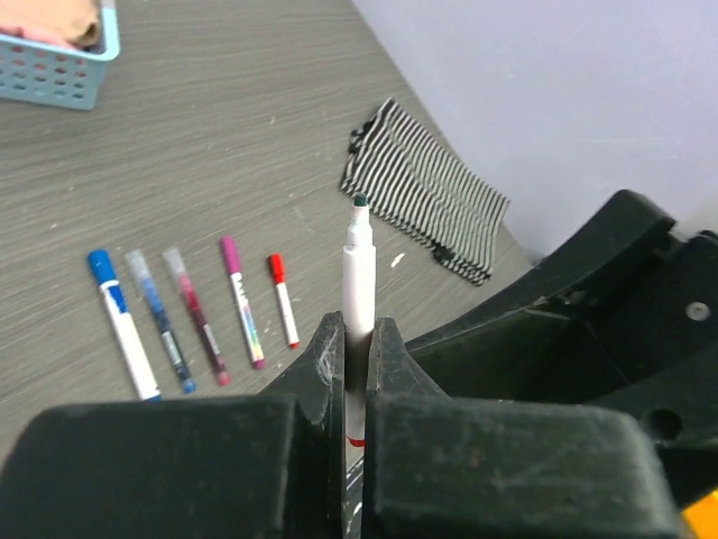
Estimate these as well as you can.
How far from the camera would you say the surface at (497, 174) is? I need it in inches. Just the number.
31.8
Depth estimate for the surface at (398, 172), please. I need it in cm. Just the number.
65.9
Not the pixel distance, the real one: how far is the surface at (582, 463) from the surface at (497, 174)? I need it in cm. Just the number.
83.2
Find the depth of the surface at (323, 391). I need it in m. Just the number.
0.084
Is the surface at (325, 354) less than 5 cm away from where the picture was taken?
nope
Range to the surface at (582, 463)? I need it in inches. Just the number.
1.3
